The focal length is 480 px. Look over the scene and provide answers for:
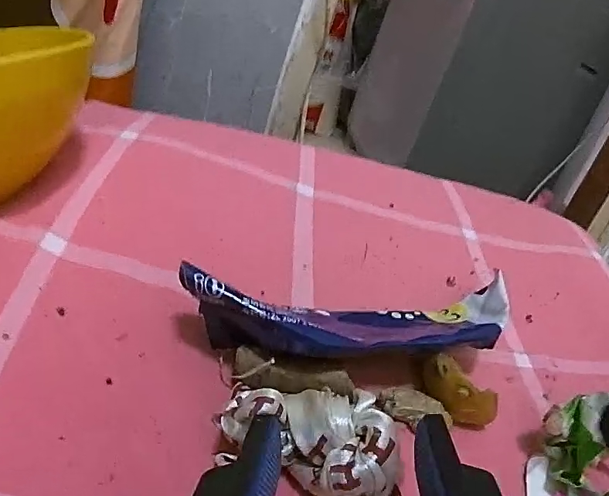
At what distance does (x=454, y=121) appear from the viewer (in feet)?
3.581

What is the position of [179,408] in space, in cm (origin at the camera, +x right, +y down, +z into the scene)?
(-3.9, 4.7, 13.5)

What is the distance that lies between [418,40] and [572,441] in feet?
3.905

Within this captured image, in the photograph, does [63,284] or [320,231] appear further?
[320,231]

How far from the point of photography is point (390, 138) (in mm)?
1242

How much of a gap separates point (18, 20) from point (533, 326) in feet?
1.272

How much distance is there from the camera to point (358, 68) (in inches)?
59.88

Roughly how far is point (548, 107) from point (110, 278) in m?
1.208

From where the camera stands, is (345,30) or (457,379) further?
(345,30)

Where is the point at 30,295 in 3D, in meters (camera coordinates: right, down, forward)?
(-0.097, 0.014, 0.146)

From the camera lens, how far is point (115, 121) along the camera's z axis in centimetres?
26.3

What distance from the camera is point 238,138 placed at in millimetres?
295

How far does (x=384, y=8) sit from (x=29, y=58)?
151.1cm

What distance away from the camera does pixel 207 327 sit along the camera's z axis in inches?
6.18

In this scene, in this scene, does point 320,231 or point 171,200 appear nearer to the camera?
point 171,200

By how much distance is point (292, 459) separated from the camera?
12.1cm

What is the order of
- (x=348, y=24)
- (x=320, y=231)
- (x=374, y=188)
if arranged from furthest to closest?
(x=348, y=24)
(x=374, y=188)
(x=320, y=231)

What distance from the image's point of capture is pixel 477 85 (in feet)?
3.386

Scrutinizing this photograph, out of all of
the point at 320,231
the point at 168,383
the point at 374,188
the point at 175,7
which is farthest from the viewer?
the point at 175,7

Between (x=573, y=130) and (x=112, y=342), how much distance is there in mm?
1301

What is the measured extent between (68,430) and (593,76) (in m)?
1.328

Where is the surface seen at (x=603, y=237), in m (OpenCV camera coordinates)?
(0.641, -0.041, 0.881)

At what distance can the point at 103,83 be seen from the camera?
42.1cm
